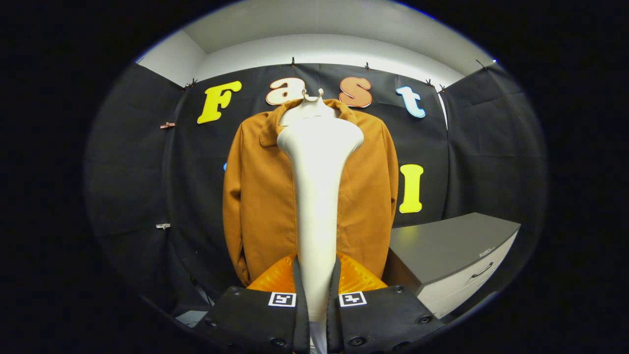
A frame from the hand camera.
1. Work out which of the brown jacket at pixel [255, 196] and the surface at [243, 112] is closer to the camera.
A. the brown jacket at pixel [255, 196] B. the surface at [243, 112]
A. the brown jacket at pixel [255, 196]
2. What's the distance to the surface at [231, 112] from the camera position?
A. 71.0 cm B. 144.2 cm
A. 71.0 cm
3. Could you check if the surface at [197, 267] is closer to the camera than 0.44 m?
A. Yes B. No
B. No
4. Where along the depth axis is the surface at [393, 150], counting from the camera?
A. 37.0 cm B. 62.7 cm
A. 37.0 cm
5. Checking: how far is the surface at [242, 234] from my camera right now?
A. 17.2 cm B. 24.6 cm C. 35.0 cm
C. 35.0 cm
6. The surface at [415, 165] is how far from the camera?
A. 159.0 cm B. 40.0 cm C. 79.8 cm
C. 79.8 cm
